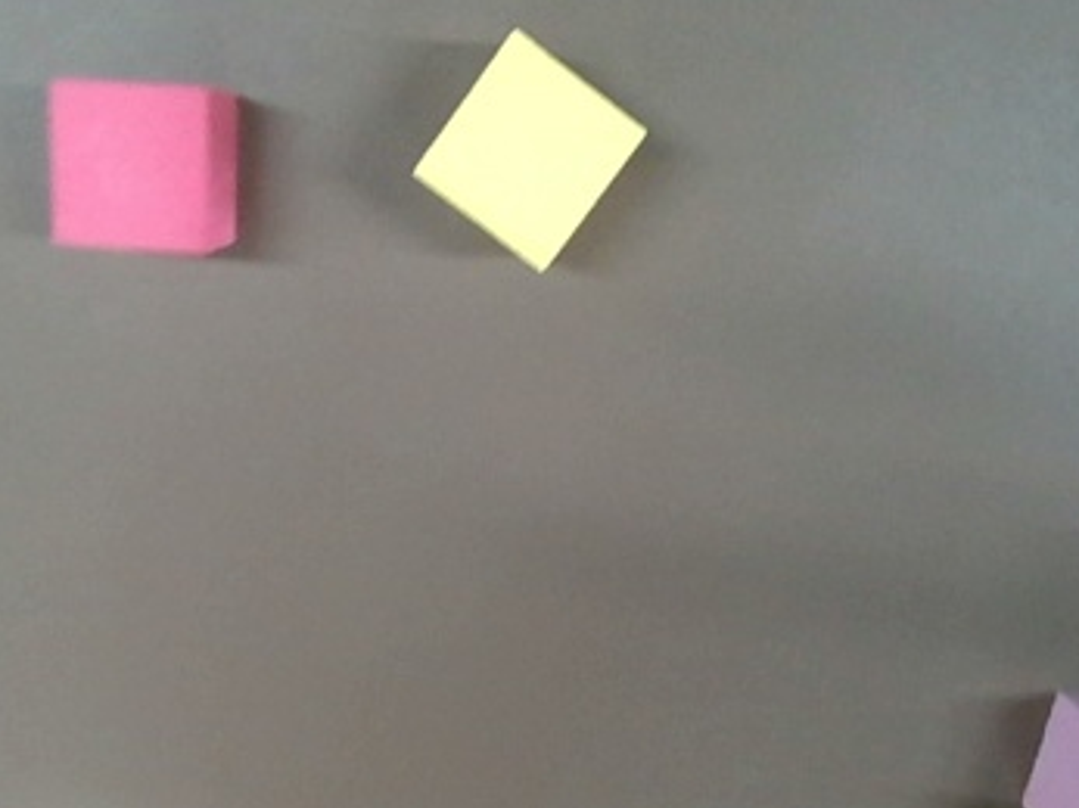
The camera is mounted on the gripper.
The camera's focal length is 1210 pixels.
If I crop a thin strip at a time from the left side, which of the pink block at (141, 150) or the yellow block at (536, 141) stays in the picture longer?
The yellow block
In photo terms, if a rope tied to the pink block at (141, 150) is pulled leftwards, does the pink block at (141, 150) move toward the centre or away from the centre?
Away from the centre
